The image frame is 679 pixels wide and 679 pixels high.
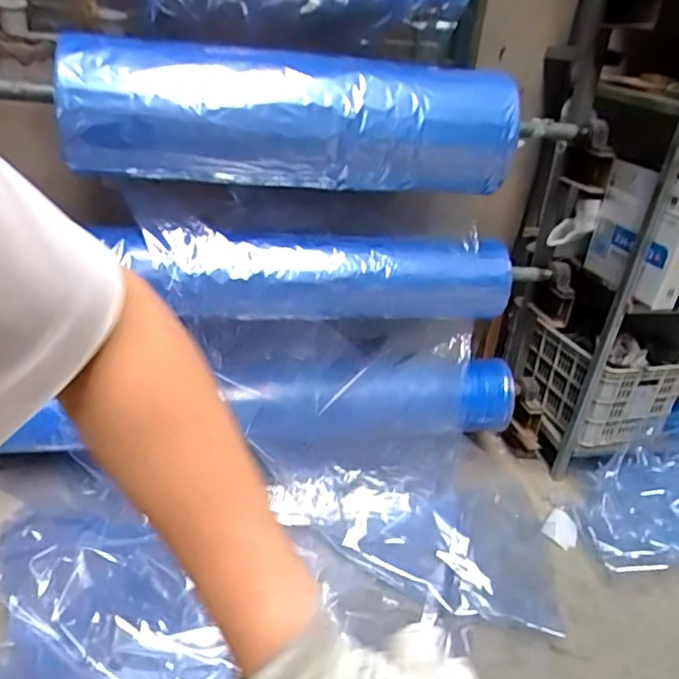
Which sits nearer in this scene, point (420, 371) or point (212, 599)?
point (212, 599)

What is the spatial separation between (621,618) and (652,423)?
0.614 m

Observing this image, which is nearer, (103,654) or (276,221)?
(103,654)

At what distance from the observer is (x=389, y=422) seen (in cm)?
178.3

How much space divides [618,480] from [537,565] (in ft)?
1.199

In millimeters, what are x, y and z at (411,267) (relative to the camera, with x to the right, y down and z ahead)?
(193, -193, 1620)

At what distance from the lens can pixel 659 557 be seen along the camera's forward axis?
159.6cm

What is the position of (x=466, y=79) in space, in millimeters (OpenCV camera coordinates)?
(305, -622, 1454)

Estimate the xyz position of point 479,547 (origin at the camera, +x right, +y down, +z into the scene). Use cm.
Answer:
(42.0, 62.3, 181.5)

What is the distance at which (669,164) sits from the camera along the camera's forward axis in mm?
1536

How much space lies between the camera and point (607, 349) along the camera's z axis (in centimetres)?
186.2

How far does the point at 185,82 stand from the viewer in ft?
4.129

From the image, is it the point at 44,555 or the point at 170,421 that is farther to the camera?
the point at 44,555

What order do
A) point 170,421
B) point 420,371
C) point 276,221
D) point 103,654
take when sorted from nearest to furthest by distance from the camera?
point 170,421
point 103,654
point 276,221
point 420,371

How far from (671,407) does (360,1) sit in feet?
5.076

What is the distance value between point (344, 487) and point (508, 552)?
1.722 ft

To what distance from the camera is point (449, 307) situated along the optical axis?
5.495 feet

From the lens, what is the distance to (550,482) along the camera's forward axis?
2.013 m

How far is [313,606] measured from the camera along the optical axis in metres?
0.319

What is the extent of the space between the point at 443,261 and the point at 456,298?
10.8 cm

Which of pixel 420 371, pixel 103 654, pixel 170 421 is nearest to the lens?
pixel 170 421

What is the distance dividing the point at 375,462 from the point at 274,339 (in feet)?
1.563

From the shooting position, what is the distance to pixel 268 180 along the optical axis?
139.1 centimetres
